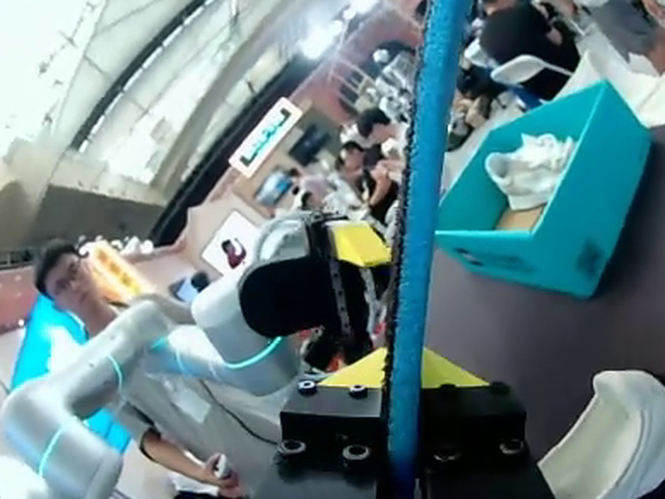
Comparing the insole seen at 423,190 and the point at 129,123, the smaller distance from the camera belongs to the insole seen at 423,190.
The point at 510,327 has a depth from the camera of 0.51 m.
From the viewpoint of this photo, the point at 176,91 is 5.86 m away.
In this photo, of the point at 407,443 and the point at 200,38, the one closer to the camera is the point at 407,443.
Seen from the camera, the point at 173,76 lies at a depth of 5.65 m.
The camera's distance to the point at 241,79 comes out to 6.13 m.
